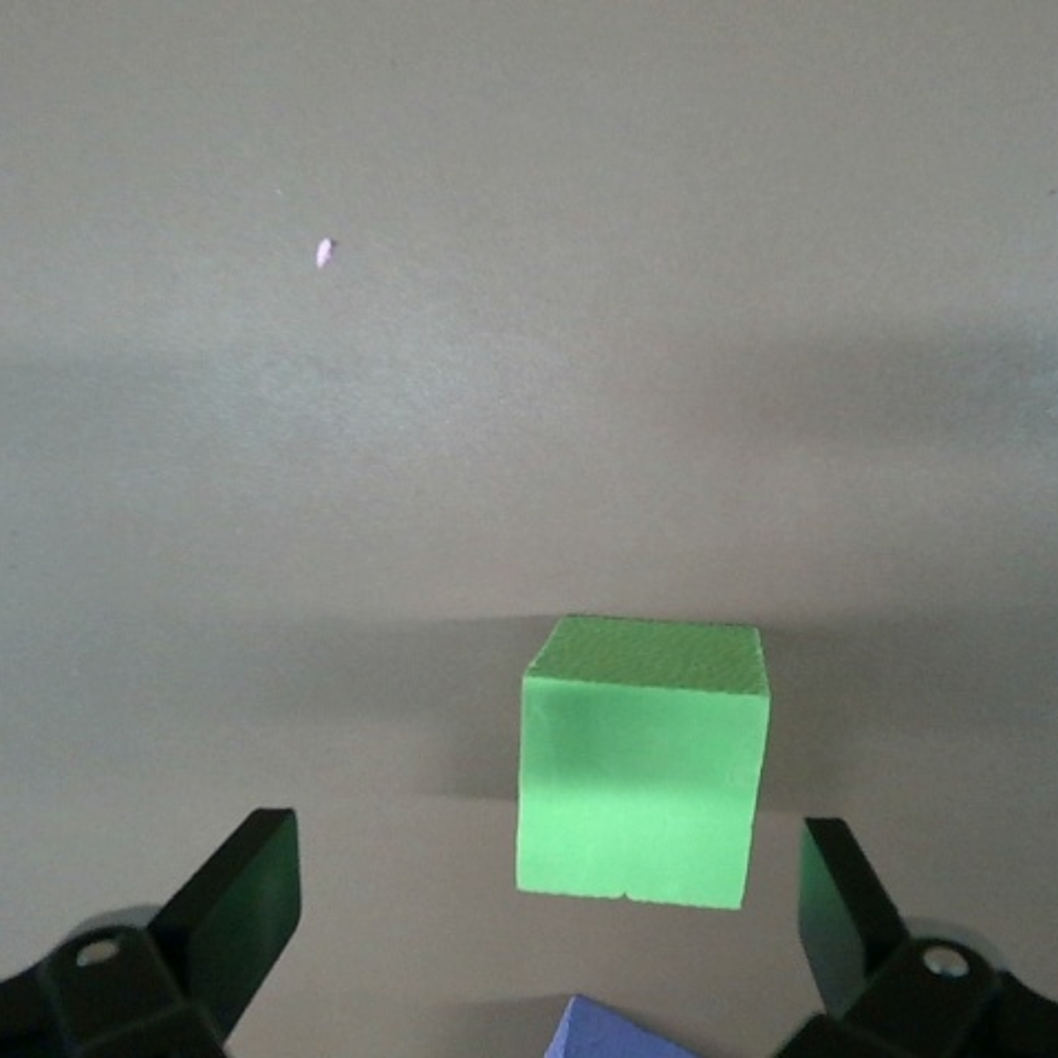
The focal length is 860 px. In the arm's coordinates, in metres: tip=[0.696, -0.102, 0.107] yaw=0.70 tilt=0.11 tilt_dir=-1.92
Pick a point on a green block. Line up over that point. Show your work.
Green block: at (644, 710)
Spot straight below the gripper: (583, 755)
Error right in the image ~ 0.015 m
Error up in the image ~ 0.012 m
Image right, in the arm's axes = (cos(yaw), sin(yaw)) = (cos(0.70), sin(0.70)) = (0.765, 0.644)
Image up, in the arm's axes = (-sin(yaw), cos(yaw)) = (-0.644, 0.765)
Move = error right * image right + error up * image up = 0.015 * (0.765, 0.644) + 0.012 * (-0.644, 0.765) = (0.004, 0.019) m
Target = tip + move = (0.696, -0.102) + (0.004, 0.019) = (0.700, -0.083) m
Length of the move = sqrt(0.004**2 + 0.019**2) = 0.019 m
Lined up before the move (within 0.02 m)? 0.019 < 0.02, so yes
